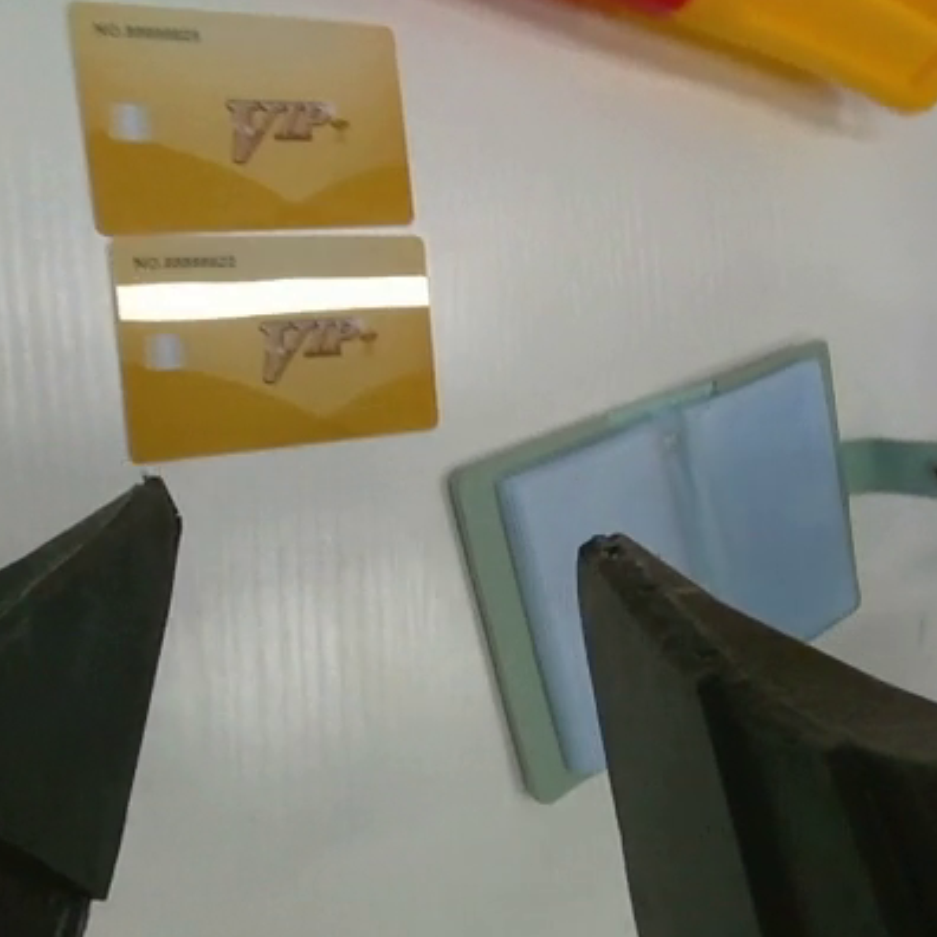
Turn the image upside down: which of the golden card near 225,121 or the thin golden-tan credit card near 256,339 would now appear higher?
the thin golden-tan credit card
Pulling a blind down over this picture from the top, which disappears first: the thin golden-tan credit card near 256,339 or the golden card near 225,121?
the golden card
